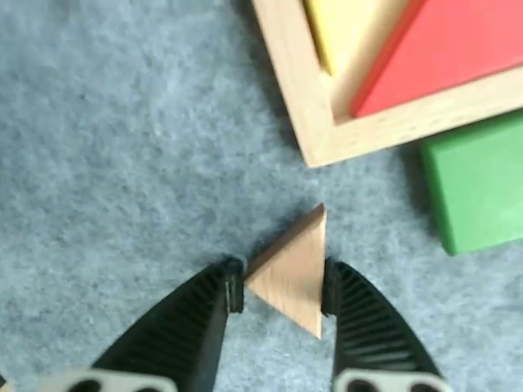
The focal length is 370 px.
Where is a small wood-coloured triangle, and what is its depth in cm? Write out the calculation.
Location: (288, 270)
Opposite edges: (248, 267), (324, 271)
Apparent span = sqrt((324 - 248)^2 + (271 - 267)^2) = 76 px
Physical span ≈ 2.3 cm
Distance = focal length * physical span / apparent span = 370 * 2.3 / 76 = 11.2 cm
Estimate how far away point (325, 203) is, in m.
0.101
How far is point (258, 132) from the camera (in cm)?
9.3
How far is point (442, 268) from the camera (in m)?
0.107
